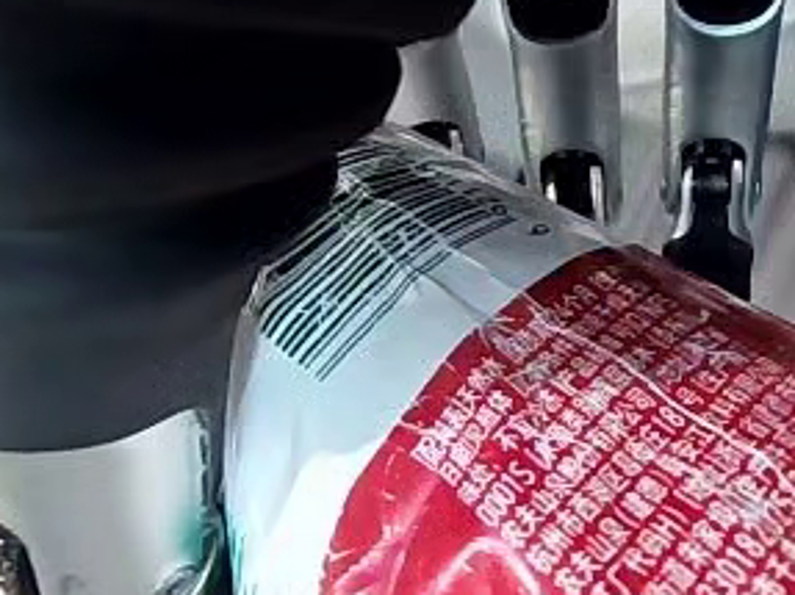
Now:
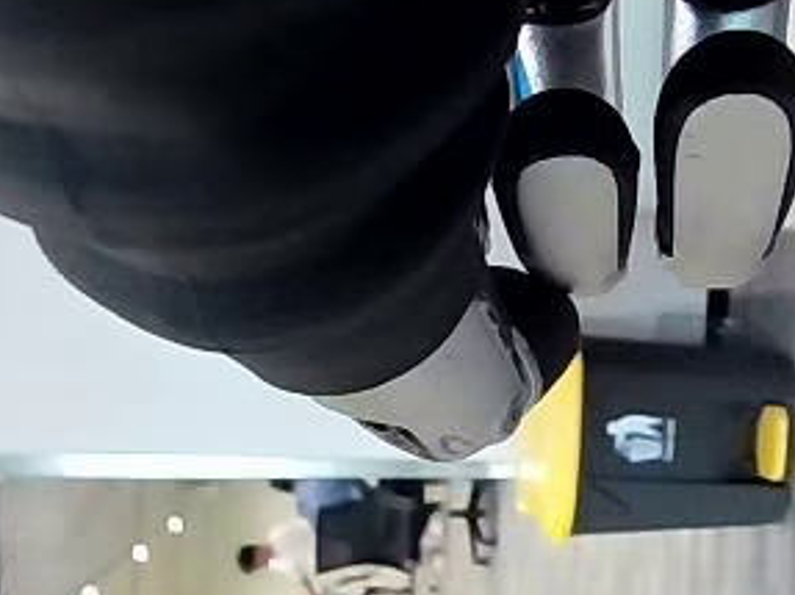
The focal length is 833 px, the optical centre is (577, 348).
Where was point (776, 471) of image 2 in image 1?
hidden
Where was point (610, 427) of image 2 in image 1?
hidden
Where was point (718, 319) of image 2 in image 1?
hidden
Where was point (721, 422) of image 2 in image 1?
hidden
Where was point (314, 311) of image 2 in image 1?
on the gripper
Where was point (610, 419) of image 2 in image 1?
hidden
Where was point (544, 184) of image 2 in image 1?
moved
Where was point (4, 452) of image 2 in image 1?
out of view
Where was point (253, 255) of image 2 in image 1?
on the gripper
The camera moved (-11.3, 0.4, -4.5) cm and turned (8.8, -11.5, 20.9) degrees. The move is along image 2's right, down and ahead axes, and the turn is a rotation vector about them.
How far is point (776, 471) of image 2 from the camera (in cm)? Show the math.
Match in image 1: hidden, so can't triangulate
Estimated depth ≈ 139.6 cm
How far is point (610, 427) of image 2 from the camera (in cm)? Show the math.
Match in image 1: hidden, so can't triangulate
Estimated depth ≈ 132.4 cm
